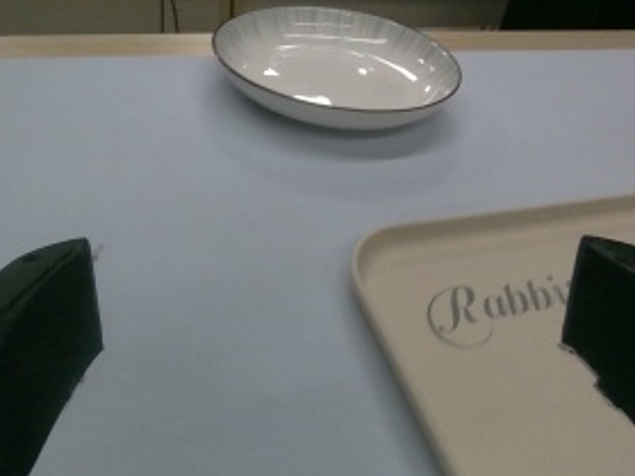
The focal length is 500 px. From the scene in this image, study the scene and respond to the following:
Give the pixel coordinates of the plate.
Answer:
(335,67)

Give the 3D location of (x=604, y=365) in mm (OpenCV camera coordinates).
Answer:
(47, 21, 85)

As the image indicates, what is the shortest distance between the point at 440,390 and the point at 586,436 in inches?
2.23

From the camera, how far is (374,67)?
0.403m

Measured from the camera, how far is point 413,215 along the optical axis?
11.28 inches

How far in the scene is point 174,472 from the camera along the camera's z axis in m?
0.166

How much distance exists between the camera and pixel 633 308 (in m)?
0.079

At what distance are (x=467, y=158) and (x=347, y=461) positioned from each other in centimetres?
22.7

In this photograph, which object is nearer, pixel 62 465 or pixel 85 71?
pixel 62 465

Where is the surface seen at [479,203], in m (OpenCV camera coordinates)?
(0.097, -0.021, 0.304)

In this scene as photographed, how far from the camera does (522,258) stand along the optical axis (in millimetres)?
267

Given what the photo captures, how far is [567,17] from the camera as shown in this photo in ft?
3.967

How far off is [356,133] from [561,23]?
1144 mm

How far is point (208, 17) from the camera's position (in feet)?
4.673

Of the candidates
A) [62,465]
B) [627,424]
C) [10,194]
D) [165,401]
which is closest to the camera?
[62,465]

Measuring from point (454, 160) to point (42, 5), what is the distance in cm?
133.2

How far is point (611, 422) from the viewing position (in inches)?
8.07

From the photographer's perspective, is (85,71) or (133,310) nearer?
(133,310)
